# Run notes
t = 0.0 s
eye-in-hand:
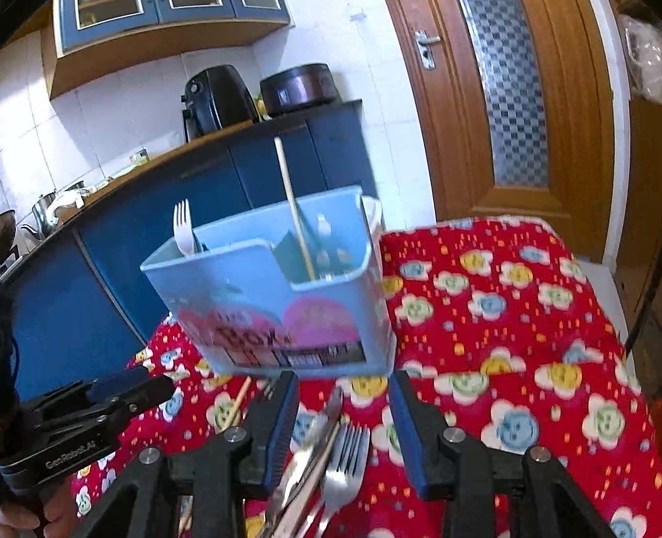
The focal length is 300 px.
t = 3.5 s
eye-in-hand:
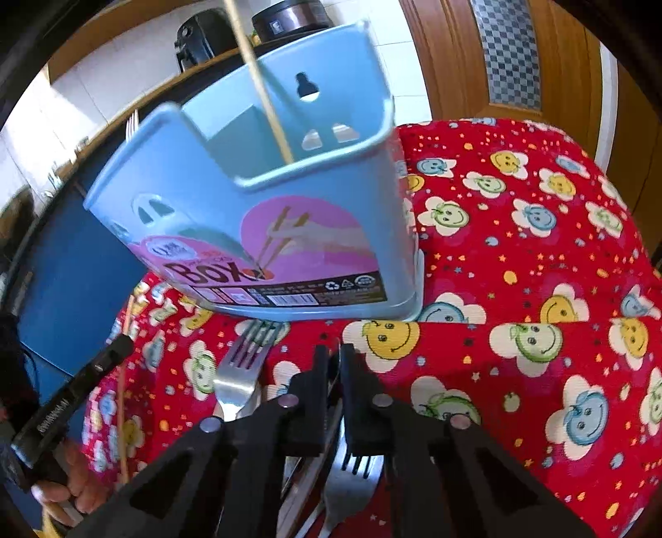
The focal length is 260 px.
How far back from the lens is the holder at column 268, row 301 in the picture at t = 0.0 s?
It's about 0.192 m away.
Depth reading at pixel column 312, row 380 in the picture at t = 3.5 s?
It's 0.092 m away.
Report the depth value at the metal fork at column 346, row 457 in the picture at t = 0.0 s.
Somewhere near 0.166 m.
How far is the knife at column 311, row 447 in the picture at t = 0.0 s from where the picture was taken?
The knife at column 311, row 447 in the picture at t = 0.0 s sits about 0.179 m away.
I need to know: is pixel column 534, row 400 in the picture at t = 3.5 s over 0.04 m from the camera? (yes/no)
yes
